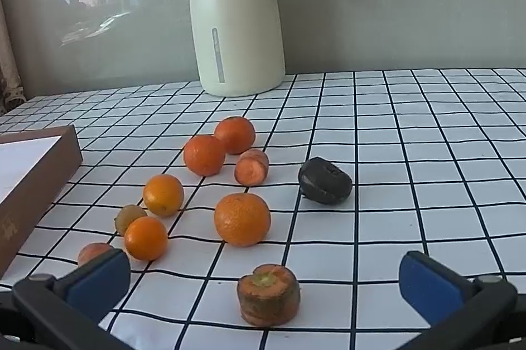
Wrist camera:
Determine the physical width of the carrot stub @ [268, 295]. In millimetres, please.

Roughly 34 millimetres.

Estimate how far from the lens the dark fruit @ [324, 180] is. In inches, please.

Estimated at 12.4 inches.

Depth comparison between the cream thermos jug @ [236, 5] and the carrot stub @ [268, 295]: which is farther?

I'd go with the cream thermos jug.

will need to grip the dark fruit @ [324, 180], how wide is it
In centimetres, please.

roughly 4.3 centimetres

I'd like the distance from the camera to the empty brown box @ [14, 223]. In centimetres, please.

That's 30.4 centimetres.

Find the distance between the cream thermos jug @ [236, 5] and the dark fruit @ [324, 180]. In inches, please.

Somewhere around 13.5 inches.

